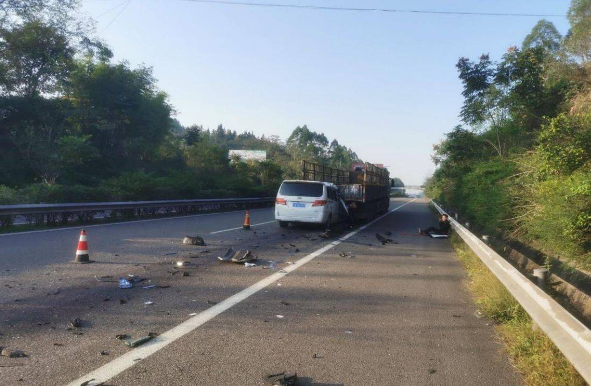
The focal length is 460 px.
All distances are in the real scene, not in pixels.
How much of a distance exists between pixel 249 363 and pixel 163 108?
5288 cm

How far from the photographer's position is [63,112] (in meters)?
39.4

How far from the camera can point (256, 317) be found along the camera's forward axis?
5555 millimetres

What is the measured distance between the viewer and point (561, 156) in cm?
851

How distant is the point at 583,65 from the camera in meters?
17.9

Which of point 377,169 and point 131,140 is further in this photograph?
point 131,140

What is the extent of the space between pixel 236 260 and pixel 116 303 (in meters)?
3.35

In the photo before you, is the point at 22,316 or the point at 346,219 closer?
the point at 22,316

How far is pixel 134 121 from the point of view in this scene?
1919 inches

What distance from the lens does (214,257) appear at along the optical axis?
9852 mm

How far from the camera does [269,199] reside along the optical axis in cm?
3612

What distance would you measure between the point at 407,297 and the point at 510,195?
211 inches

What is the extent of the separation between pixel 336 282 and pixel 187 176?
2626cm

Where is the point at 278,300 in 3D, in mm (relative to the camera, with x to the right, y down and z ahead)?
(-239, 1498, 6398)

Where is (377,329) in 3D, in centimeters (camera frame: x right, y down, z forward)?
(94, 157, 528)

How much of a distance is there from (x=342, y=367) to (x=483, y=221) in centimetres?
1105

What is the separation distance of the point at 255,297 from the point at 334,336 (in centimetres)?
184

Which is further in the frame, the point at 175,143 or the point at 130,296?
the point at 175,143

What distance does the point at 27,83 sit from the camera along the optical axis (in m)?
38.6

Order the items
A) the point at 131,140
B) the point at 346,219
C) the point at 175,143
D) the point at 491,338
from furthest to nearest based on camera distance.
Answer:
the point at 175,143 > the point at 131,140 > the point at 346,219 > the point at 491,338

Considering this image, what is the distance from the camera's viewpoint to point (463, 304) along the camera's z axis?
6590mm

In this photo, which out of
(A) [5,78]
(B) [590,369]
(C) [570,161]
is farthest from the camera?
(A) [5,78]

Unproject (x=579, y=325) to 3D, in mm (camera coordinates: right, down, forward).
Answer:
(2016, 941, 3271)
